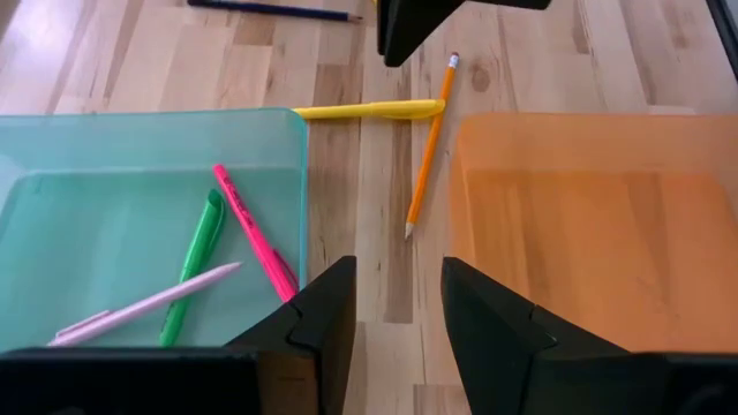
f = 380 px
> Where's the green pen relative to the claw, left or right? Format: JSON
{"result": "left"}
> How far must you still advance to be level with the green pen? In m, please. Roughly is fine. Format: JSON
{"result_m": 0.17}
